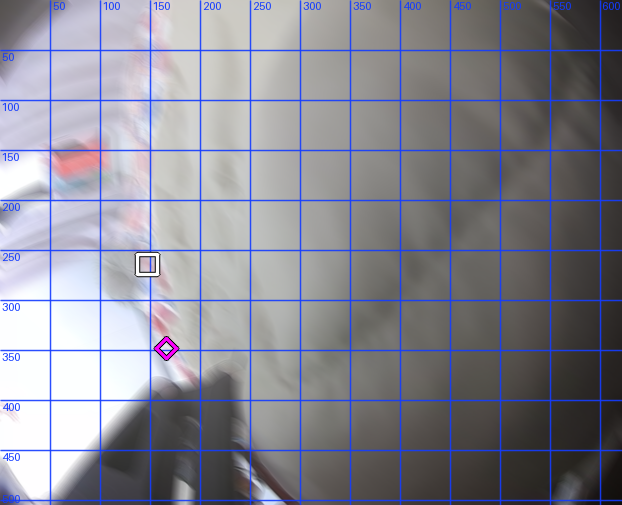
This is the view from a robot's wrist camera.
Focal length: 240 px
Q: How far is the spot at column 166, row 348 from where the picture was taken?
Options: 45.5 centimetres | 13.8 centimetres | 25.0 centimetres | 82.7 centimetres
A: 82.7 centimetres
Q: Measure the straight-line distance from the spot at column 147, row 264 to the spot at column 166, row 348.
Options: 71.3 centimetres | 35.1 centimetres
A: 35.1 centimetres
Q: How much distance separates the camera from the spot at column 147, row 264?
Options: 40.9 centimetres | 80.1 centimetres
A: 80.1 centimetres
